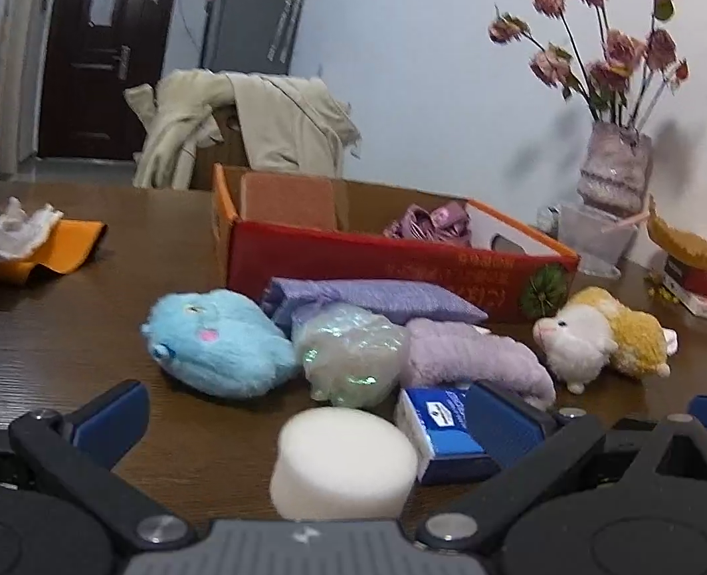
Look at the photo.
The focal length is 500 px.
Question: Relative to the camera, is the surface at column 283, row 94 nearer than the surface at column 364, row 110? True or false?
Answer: True.

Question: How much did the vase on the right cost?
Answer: The photo doesn't show what the vase cost, so I can't tell.

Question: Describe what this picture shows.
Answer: A gripper's jaws face a dark wooden table holding plush toys, a white cylindrical object, a small blue and white box, soft purple items and an open red box, with flowers in a vase and a draped chair behind.

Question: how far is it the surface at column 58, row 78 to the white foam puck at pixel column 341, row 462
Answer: 4824 mm.

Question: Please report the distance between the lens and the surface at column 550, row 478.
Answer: 75 mm.

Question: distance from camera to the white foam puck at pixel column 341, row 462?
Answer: 190 mm.

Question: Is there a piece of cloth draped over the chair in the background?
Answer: Yes, a pale cloth is draped over it.

